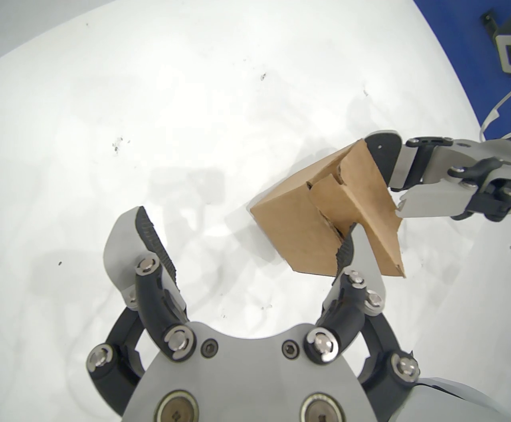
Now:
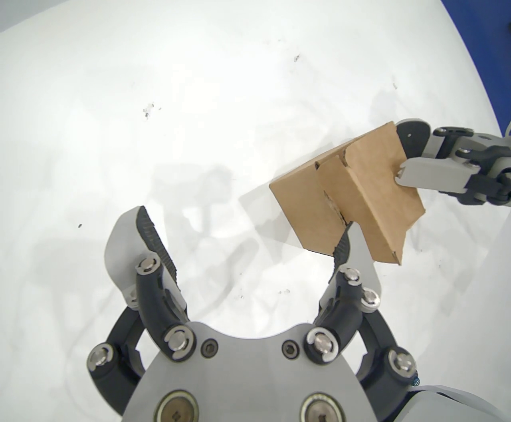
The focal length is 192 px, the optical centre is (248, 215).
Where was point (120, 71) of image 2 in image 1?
[90, 106]
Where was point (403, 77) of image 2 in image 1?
[377, 80]
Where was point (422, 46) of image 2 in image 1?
[396, 45]
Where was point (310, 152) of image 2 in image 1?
[287, 168]
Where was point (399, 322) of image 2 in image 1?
hidden
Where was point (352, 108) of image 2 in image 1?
[326, 119]
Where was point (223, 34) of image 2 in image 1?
[191, 57]
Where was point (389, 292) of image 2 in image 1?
hidden
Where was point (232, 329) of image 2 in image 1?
hidden
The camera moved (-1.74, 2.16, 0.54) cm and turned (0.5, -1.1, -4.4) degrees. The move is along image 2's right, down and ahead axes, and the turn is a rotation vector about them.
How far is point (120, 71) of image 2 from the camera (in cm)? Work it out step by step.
Same point in image 1: (90, 106)
Lens distortion: too large to triangulate
Estimated depth ≈ 16.2 cm
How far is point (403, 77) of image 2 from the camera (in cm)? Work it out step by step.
Same point in image 1: (377, 80)
Lens distortion: too large to triangulate
Estimated depth ≈ 26.5 cm
